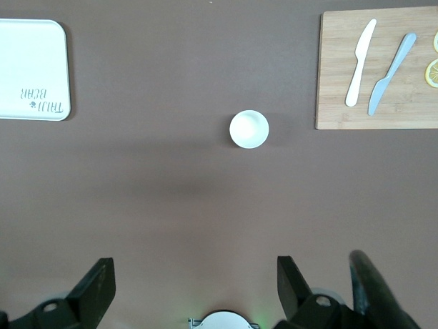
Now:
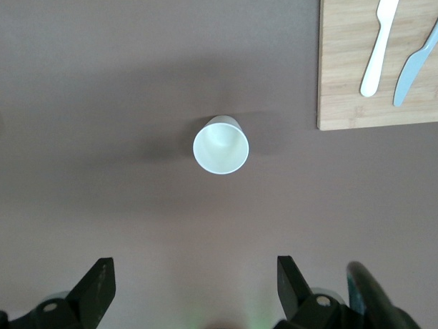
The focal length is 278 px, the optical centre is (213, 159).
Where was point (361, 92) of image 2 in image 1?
[346, 103]
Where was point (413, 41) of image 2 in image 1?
[378, 72]
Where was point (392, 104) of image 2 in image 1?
[367, 114]
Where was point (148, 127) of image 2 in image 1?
[192, 118]
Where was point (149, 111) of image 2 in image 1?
[195, 106]
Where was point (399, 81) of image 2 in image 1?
[371, 98]
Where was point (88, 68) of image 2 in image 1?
[157, 72]
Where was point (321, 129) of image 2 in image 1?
[318, 128]
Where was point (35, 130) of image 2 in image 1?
[106, 114]
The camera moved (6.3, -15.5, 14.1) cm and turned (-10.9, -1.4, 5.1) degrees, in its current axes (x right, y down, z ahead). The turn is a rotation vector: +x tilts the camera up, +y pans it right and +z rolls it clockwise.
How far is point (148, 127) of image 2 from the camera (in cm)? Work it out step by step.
Same point in image 1: (192, 118)
Lens distortion: small
Without the rotation = (192, 118) rotated by (10.9, 1.4, -5.1) degrees = (192, 64)
Shift in y = 64 - 127 = -63 px
Pixels from centre = 64 - 159 = -95 px
Depth = (focal length × move down - pixels from centre × move ahead) / shift = (278 × (-15.5) - (-95) × 14.1) / (-63) = (-4309 - (-1339.5)) / (-63) = -2969.5 / (-63) = 47.1 cm
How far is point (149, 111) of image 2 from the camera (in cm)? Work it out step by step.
Same point in image 1: (195, 106)
Lens distortion: small
Without the rotation = (195, 106) rotated by (10.9, 1.4, -5.1) degrees = (194, 50)
Shift in y = 50 - 111 = -61 px
Pixels from centre = 50 - 159 = -109 px
Depth = (focal length × move down - pixels from centre × move ahead) / shift = (278 × (-15.5) - (-109) × 14.1) / (-61) = (-4309 - (-1536.9)) / (-61) = -2772.1 / (-61) = 45.4 cm
